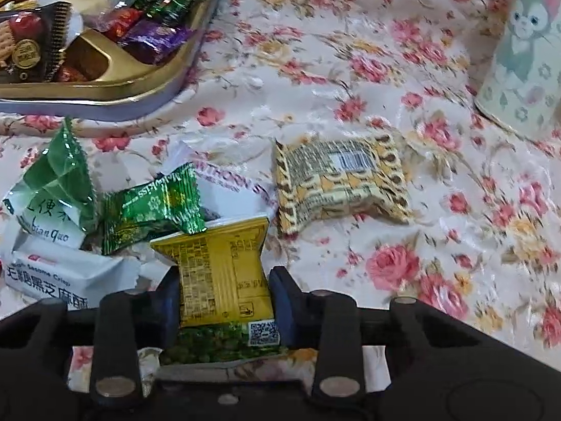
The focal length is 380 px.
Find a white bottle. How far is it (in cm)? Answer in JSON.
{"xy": [539, 17], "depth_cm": 17.6}
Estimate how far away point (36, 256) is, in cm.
15.4
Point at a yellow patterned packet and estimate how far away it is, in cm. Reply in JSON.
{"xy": [341, 181], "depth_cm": 18.1}
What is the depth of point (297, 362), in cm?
15.0
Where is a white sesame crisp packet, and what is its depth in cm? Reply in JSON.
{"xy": [67, 279], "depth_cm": 14.5}
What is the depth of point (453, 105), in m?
0.221
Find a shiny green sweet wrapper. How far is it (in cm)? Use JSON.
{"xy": [154, 212], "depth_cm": 17.4}
